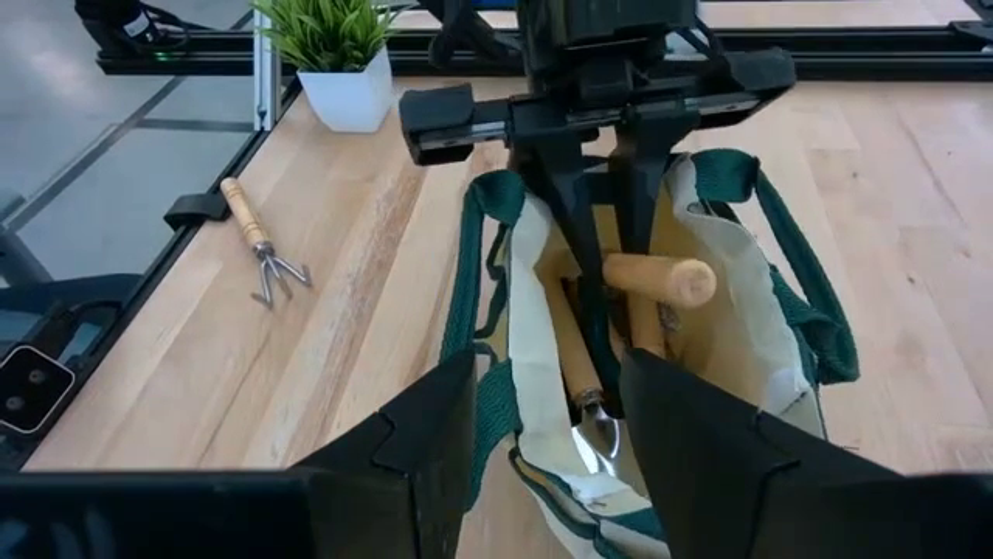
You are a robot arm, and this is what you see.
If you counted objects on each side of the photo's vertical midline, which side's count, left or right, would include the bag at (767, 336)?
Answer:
Right.
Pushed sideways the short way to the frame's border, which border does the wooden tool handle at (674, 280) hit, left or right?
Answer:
Right.
